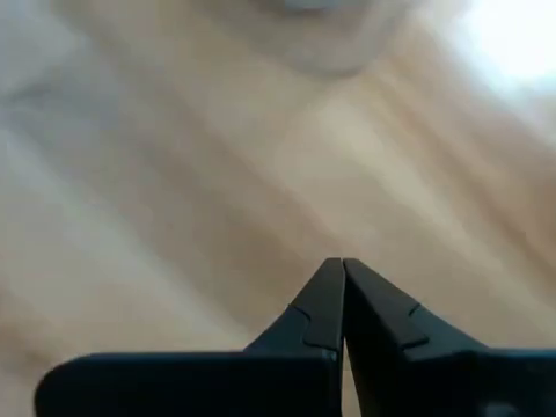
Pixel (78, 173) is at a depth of 0.150 m.
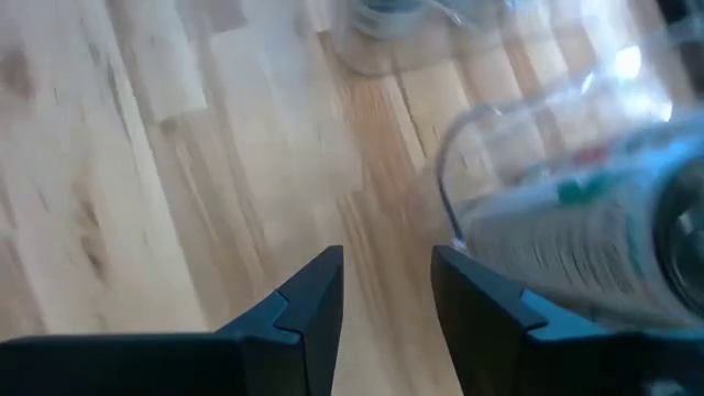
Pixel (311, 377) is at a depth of 0.064 m.
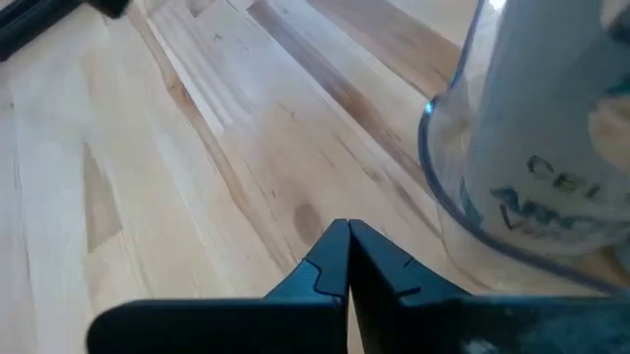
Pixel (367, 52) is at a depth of 0.240 m.
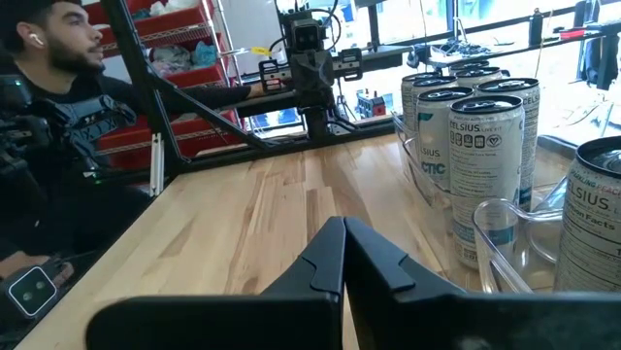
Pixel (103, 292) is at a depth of 0.389 m.
